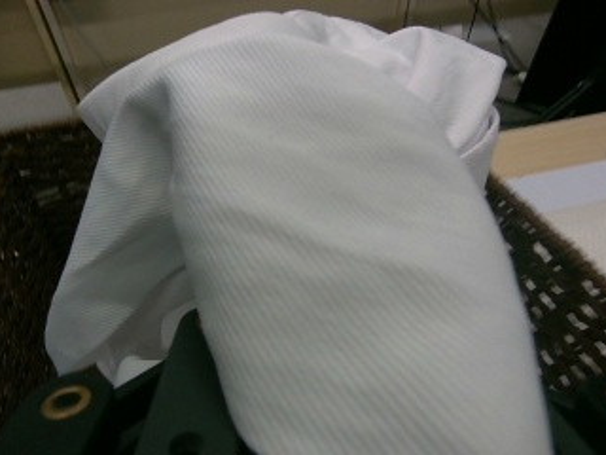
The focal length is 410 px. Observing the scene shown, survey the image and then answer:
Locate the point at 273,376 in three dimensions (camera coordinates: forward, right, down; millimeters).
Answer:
(62, -5, 23)

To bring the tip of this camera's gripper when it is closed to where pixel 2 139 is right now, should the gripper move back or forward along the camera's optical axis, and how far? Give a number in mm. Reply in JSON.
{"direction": "forward", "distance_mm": 123}

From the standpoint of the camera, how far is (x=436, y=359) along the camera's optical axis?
60 millimetres

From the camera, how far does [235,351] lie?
64 millimetres

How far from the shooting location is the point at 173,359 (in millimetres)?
70

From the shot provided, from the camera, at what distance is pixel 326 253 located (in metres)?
0.07

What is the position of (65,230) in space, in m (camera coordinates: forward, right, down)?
(0.291, -0.176, 0.002)

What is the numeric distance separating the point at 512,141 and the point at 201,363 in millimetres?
476

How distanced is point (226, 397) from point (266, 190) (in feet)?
0.11

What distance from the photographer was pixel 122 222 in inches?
3.61

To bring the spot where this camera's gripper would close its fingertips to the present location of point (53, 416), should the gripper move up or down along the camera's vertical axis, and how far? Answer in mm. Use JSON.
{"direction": "down", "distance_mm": 21}

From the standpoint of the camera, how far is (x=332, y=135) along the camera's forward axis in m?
0.07

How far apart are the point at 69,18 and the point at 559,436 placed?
1597 mm

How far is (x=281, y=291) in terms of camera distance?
6.5 cm

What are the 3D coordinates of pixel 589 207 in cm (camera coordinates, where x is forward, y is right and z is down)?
(36.7, 24.3, -1.7)

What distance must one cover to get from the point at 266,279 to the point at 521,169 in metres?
0.43

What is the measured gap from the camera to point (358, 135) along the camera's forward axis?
7.6 centimetres

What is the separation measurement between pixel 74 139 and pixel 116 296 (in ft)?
0.65

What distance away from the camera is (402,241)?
0.07 metres

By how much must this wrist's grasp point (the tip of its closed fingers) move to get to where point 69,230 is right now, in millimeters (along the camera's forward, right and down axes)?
(178, -174, -5)

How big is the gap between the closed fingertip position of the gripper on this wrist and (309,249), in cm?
4.8
